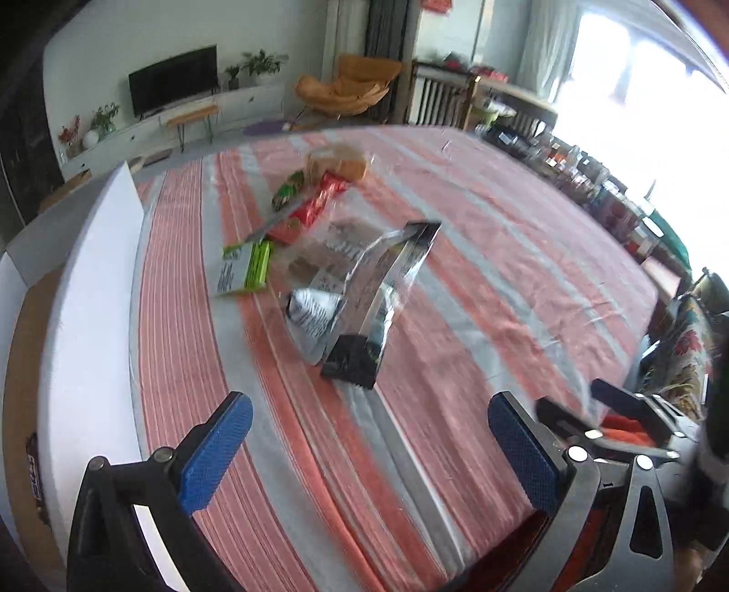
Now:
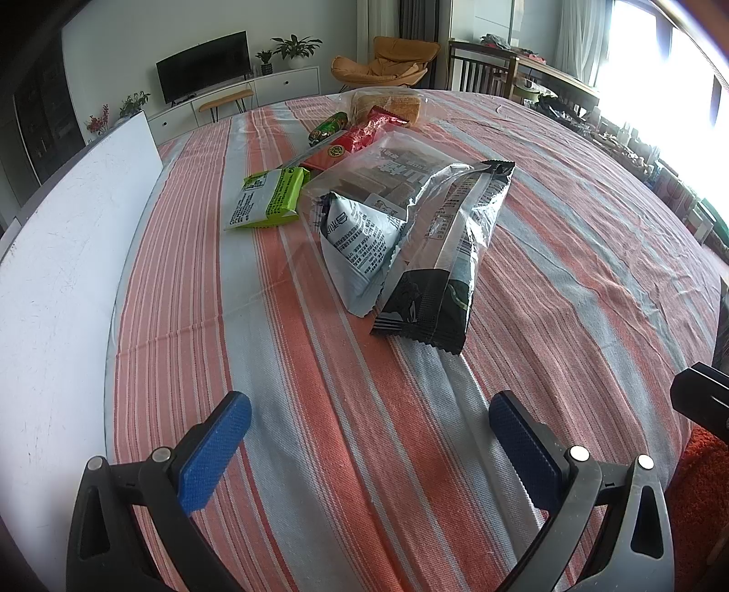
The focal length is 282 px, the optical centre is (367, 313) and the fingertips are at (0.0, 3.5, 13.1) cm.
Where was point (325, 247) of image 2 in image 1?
[289, 323]
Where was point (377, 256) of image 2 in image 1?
[322, 325]
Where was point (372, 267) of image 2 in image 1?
[319, 333]
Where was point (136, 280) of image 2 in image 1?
[144, 331]
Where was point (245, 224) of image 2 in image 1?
[229, 292]
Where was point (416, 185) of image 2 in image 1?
[353, 260]
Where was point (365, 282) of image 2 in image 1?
[315, 342]
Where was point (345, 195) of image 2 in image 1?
[300, 282]
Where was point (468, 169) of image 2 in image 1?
[396, 237]
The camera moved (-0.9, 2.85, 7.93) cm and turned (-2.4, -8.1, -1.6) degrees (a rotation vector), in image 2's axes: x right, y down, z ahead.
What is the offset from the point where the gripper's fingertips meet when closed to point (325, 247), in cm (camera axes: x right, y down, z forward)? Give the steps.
Same point in image 1: (289, 323)
Lens distortion: small
Without the rotation = (289, 323) rotated by (2.4, 8.1, 1.6) degrees = (331, 309)
Disparity in y = 309 - 247 = 62 px
Pixels from centre = 309 - 313 = -4 px
Depth = (focal length * move down - pixels from centre * move ahead) / disparity = (282 * 2.85 - (-4) * 7.93) / 62 = (803.7 - (-31.72)) / 62 = 835.42 / 62 = 13.5 cm
Right of the camera = (x - centre x) * depth / focal length = (325 - 367) * 13.5 / 282 = -2.0 cm
Down from the camera = (y - centre y) * depth / focal length = (247 - 313) * 13.5 / 282 = -3.2 cm
Offset = (right, down, depth) - fingertips = (-2.0, -3.2, 13.5) - (0.0, 3.5, 13.1) = (-2.0, -6.7, 0.4) cm
Between the fingers? no
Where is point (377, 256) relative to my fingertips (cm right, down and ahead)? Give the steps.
Same point in image 1: (322, 325)
Lens distortion: small
Without the rotation = (322, 325) rotated by (2.4, 8.1, 1.6) degrees = (362, 312)
Disparity in y = 312 - 256 = 56 px
Pixels from centre = 312 - 313 = -1 px
Depth = (focal length * move down - pixels from centre * move ahead) / disparity = (282 * 2.85 - (-1) * 7.93) / 56 = (803.7 - (-7.93)) / 56 = 811.63 / 56 = 14.5 cm
Right of the camera = (x - centre x) * depth / focal length = (377 - 367) * 14.5 / 282 = 0.5 cm
Down from the camera = (y - centre y) * depth / focal length = (256 - 313) * 14.5 / 282 = -2.9 cm
Offset = (right, down, depth) - fingertips = (0.5, -2.9, 14.5) - (0.0, 3.5, 13.1) = (0.5, -6.4, 1.4) cm
Between the fingers? no
